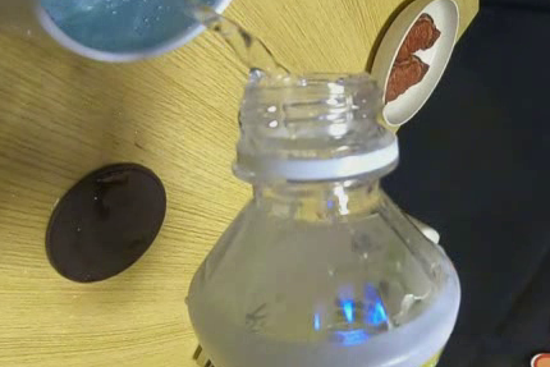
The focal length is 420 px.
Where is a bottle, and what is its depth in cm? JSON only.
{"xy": [324, 283], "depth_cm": 7.7}
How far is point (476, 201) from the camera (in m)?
0.627
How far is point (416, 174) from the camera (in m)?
0.658
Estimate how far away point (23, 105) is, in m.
0.178
